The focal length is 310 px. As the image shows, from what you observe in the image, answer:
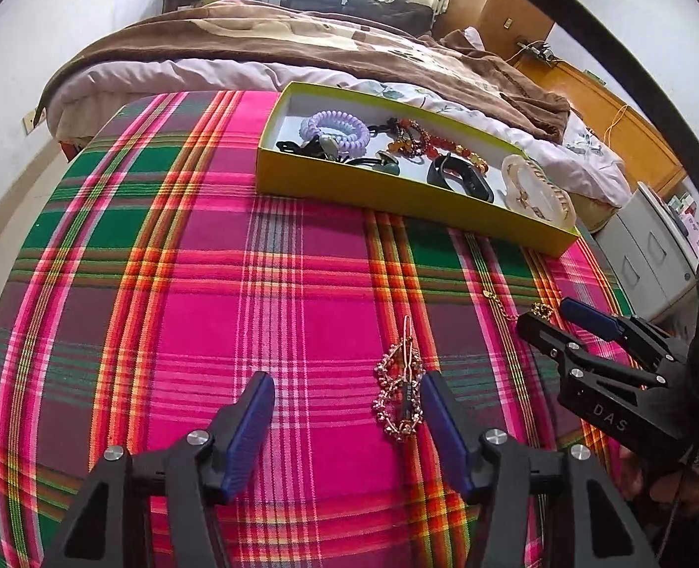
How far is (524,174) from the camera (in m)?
0.245

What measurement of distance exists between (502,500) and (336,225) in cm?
17.0

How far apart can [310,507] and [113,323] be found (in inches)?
4.93

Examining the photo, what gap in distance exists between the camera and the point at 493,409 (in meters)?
0.143

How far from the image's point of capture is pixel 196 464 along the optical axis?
62mm

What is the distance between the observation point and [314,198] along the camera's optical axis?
0.642ft

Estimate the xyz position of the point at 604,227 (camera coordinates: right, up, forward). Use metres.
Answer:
(0.931, 0.219, 0.810)

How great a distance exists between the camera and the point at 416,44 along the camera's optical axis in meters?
1.331

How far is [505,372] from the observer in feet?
0.520

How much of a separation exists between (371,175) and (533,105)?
4.008 ft

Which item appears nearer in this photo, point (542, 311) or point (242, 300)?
point (242, 300)

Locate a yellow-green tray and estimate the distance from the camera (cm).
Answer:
(403, 201), 19.8 cm

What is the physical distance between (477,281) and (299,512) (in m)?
0.174

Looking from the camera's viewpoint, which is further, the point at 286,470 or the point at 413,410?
the point at 413,410

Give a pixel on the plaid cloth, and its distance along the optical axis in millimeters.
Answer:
(204, 297), 140 millimeters

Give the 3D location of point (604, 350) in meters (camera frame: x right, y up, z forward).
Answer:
(0.228, -0.057, 0.197)

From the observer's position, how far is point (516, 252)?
0.751 feet

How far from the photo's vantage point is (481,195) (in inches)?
9.34

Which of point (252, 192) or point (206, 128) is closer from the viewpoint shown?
point (252, 192)

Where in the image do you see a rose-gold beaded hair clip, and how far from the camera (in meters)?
(400, 387), 0.138 meters

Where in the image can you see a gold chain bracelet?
(542, 310)
